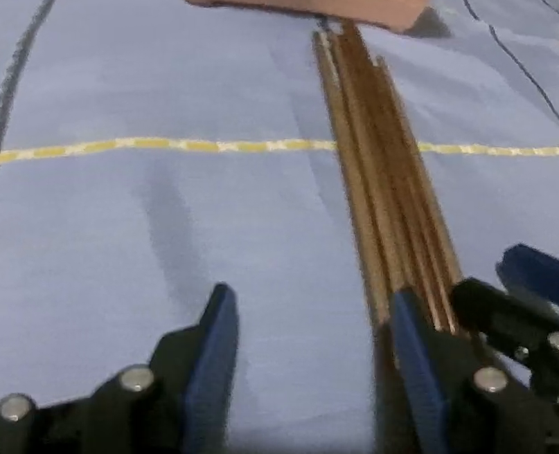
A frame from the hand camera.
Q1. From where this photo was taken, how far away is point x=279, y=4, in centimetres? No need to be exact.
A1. 22 cm.

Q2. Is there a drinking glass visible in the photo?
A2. No, there is no drinking glass visible in the photo.

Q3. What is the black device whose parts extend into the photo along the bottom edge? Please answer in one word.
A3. Gripper

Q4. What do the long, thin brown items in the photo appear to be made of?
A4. They appear to be made of wood.

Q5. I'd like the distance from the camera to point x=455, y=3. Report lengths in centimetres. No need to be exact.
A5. 31 cm.

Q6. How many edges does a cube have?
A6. Twelve edges

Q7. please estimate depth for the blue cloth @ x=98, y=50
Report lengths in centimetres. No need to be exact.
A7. 18 cm.

